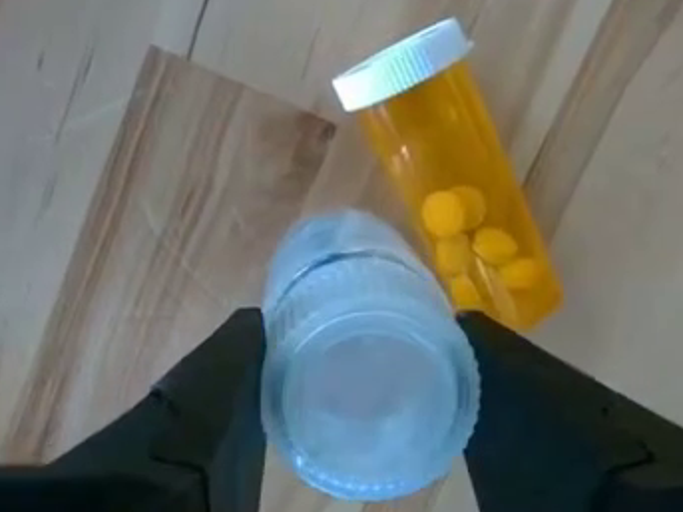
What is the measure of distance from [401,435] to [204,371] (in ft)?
0.096

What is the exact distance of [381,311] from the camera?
88 mm

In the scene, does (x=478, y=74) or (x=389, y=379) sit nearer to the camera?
(x=389, y=379)

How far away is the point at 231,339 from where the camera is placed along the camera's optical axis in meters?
0.091

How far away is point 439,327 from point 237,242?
2.64 inches

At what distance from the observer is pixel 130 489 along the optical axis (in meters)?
0.039

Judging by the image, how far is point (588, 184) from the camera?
149 mm

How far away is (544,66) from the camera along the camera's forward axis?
0.142 metres

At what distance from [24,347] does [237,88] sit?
0.077 meters

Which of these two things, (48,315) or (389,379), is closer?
(389,379)

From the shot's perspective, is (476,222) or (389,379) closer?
(389,379)

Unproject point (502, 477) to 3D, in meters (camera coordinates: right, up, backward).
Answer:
(0.021, -0.029, -0.085)

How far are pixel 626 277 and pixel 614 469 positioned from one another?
0.341 ft

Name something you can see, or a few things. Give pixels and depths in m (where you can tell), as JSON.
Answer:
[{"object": "clear blue-grey bottle", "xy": [367, 355]}, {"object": "orange white-capped bottle", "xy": [456, 194], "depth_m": 0.129}]

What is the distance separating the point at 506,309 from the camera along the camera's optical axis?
133 millimetres

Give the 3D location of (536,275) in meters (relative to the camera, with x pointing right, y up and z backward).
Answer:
(0.039, -0.004, -0.133)

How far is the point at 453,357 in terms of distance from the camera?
9.0 centimetres

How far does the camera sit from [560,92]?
0.471 feet
